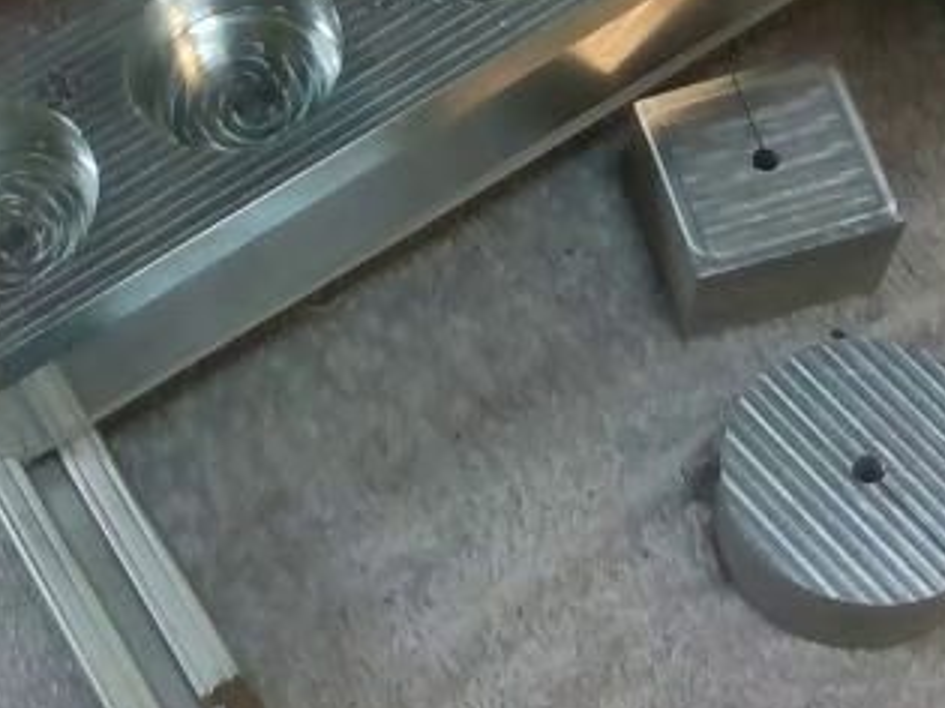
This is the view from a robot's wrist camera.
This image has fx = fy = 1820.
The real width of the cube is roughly 4.5 centimeters.
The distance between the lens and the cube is 33.9 centimeters.
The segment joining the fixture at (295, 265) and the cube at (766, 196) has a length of 8.8 centimeters.
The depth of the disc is 31.6 centimeters.
